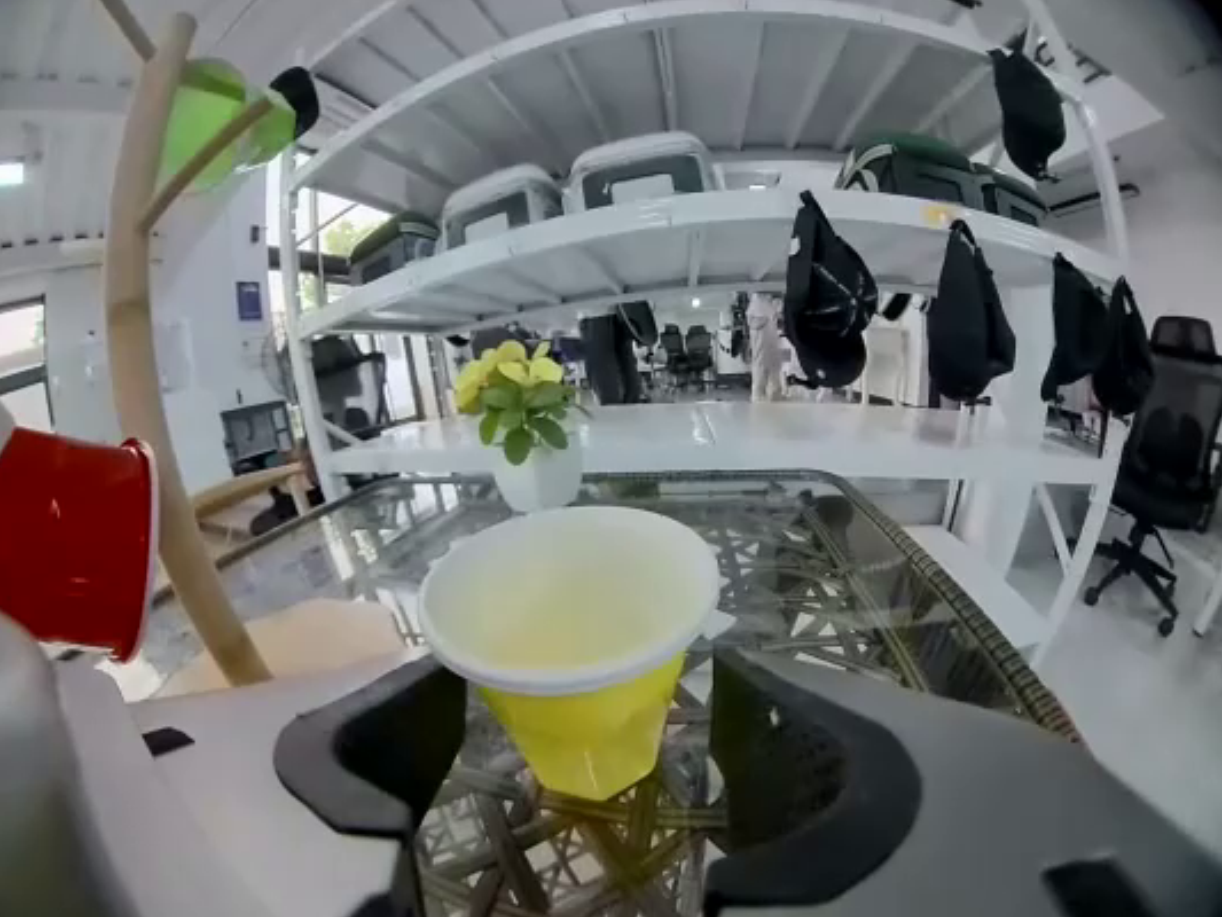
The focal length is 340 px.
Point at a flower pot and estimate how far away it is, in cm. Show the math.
Position in the image: (549, 480)
Opposite edges: (497, 483), (580, 468)
Span in pixels = √((580 − 497)² + (483 − 468)²) = 84 px
Physical span ≈ 8.0 cm
Depth = focal length × physical span / span in pixels = 340 × 8.0 / 84 = 32.4 cm
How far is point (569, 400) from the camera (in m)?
0.296
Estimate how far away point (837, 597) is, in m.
0.168
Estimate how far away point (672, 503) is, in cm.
33.4
